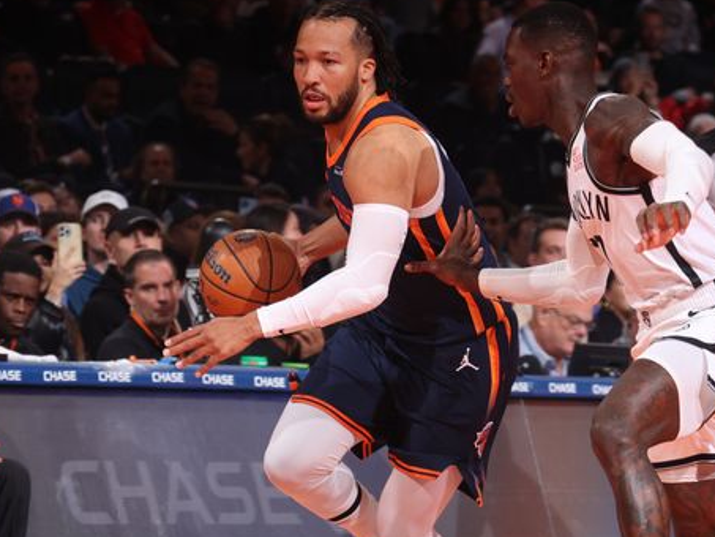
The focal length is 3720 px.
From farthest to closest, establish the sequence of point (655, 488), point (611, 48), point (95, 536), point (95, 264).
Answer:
point (611, 48) > point (95, 264) > point (95, 536) > point (655, 488)

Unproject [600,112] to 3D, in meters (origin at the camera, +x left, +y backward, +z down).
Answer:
(-0.72, -11.01, -0.46)

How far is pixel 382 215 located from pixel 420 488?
1.18 meters

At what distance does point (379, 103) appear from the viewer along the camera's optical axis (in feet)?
40.0

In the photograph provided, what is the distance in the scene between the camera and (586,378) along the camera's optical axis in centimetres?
1816

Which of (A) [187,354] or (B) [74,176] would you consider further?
(B) [74,176]

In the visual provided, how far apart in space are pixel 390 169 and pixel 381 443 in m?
1.33

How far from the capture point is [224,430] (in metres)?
16.6

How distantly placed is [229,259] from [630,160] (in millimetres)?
1515

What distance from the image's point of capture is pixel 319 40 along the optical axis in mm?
12038

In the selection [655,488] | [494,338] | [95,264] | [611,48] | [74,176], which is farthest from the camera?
[611,48]

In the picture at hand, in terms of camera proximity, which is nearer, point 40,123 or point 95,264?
point 95,264

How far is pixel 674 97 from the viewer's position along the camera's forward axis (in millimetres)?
31287

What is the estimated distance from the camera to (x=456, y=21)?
106ft

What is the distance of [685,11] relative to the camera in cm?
3613

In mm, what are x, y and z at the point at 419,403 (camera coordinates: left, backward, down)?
(-202, -12228, 443)

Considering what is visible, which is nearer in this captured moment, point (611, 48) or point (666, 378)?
point (666, 378)

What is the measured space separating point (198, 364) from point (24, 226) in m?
5.20

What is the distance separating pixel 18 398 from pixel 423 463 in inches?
161

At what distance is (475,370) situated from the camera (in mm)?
12362

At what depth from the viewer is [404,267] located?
1220 cm

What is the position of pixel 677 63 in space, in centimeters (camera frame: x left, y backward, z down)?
(-289, -3359, -184)

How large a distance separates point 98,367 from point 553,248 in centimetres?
641
